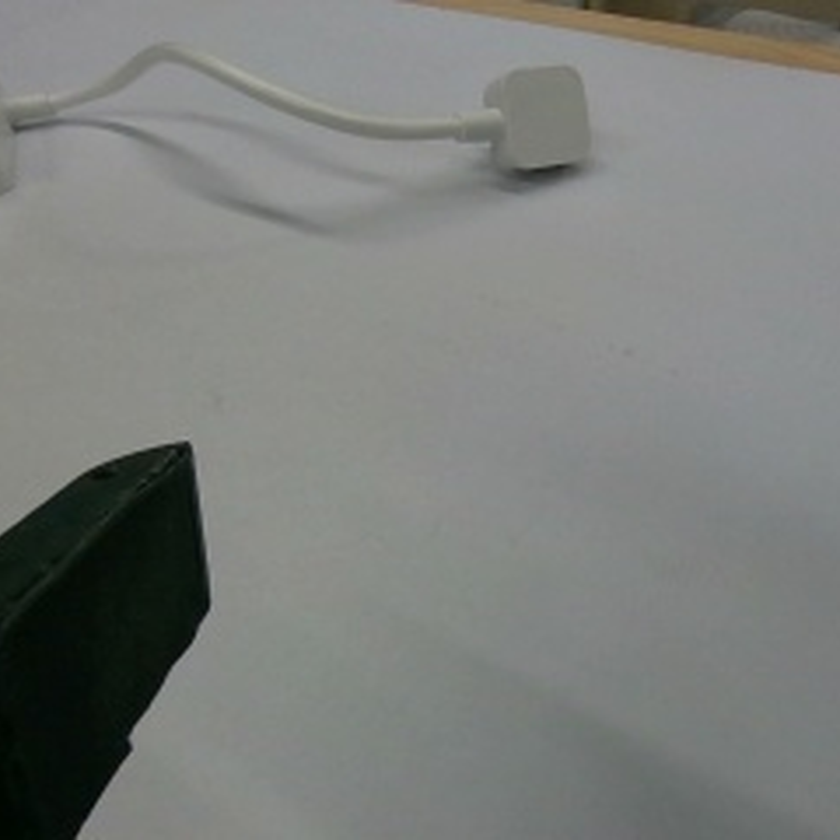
Question: Am I right that the plug at <540, 141> is wider than 80 mm?
Answer: Nope.

Question: Along the viewing direction, how far away is the plug at <540, 141>? Report lengths in millimetres. Tell me briefly.
Answer: About 285 mm.

